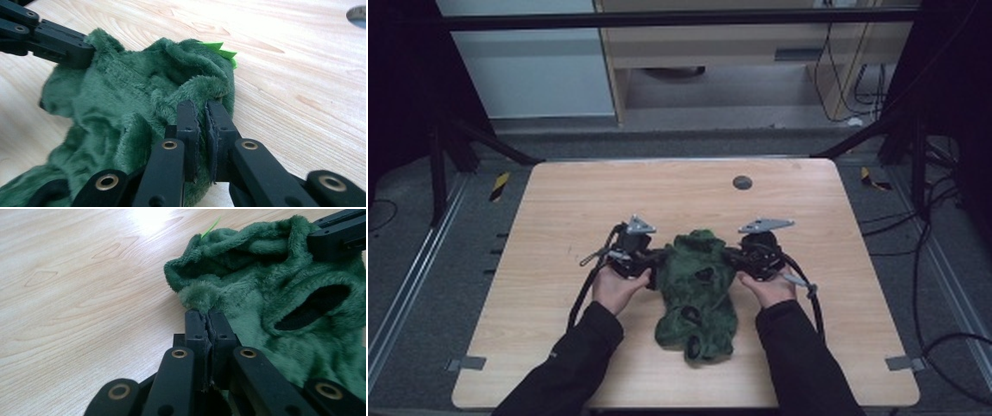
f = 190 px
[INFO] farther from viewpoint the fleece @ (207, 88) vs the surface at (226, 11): The surface at (226, 11).
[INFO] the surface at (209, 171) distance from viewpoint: 8.8 cm.
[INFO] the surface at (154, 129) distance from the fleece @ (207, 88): 3.8 cm.
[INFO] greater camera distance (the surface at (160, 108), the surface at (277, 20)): The surface at (277, 20).
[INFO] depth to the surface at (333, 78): 18.8 cm.
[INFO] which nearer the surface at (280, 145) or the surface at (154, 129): The surface at (154, 129).
